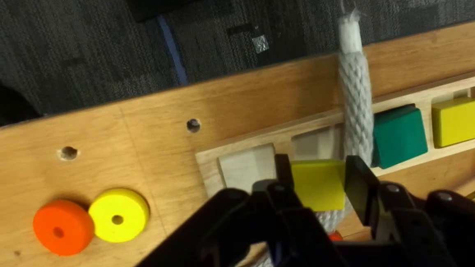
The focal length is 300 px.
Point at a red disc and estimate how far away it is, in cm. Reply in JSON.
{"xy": [63, 223], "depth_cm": 18.7}
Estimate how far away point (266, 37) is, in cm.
103.6
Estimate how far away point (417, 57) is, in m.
0.211
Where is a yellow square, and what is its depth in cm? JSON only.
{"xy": [318, 175], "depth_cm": 16.5}
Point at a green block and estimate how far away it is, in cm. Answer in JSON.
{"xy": [400, 144], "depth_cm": 19.8}
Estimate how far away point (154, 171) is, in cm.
20.4
